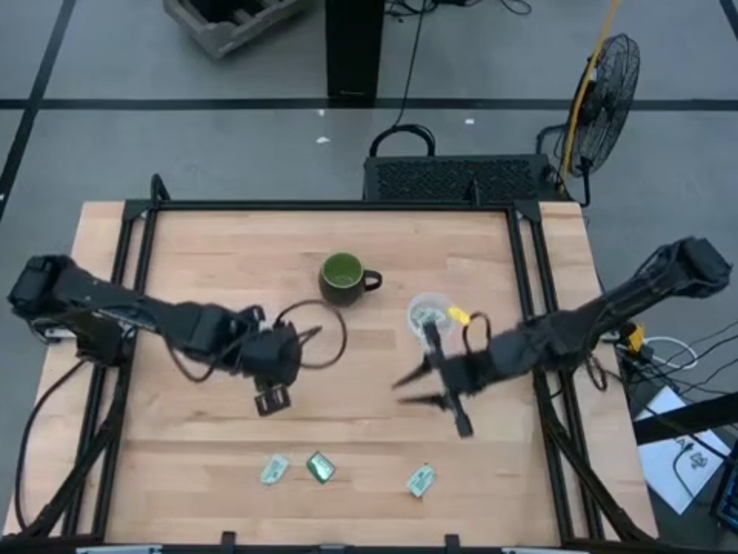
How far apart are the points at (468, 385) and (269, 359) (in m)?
0.274
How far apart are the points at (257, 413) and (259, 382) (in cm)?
5.1
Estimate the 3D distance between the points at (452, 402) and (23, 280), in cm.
63.9
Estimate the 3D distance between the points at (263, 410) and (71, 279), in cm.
34.1
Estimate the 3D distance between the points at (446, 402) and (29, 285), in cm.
61.5
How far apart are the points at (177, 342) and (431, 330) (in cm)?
37.4
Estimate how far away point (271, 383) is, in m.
0.803
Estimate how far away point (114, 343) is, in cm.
92.6
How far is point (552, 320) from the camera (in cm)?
72.5
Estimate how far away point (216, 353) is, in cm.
65.1
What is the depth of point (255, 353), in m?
0.670
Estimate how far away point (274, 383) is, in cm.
79.4
